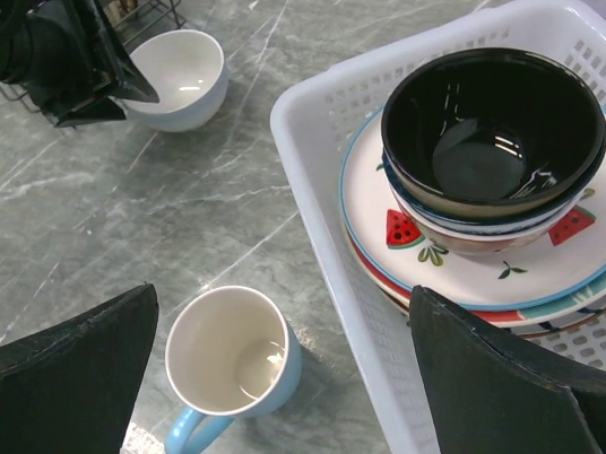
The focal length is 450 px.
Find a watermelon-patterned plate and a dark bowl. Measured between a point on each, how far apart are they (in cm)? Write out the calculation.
Watermelon-patterned plate: pixel (543, 272), depth ≈ 28.7 cm
Dark bowl: pixel (493, 130), depth ≈ 27.8 cm
Offset in the image plane ≈ 9.7 cm
Depth offset = 28.7 - 27.8 = 0.9 cm
Straight-line distance = √(offset in the image plane² + depth offset²) = √(9.7² + 0.9²) = 9.7 cm
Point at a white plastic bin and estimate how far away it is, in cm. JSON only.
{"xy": [322, 111], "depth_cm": 37.2}
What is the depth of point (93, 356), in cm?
10.3
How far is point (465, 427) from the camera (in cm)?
10.0
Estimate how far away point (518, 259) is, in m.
0.298
